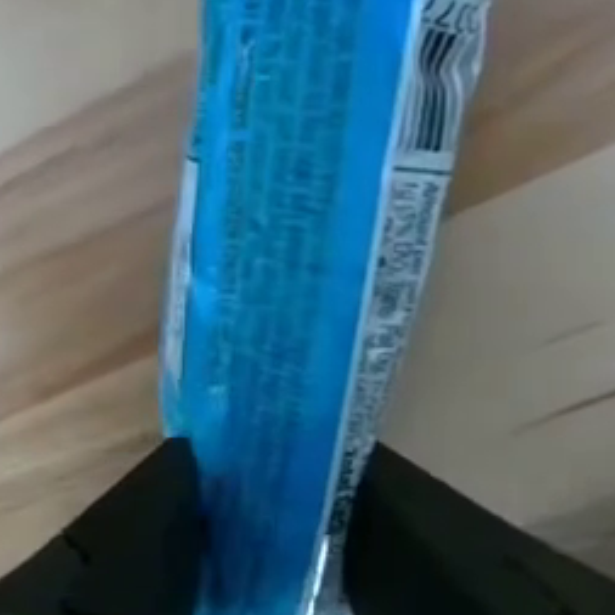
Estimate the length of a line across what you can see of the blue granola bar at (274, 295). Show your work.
Physical size ≈ 3.0 cm
Edge pixels: (168, 285), (417, 310)
Size in the image = √((417 − 168)² + (310 − 285)²) = 250 px
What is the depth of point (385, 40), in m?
0.074
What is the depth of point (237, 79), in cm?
8.2
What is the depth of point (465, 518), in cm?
7.8
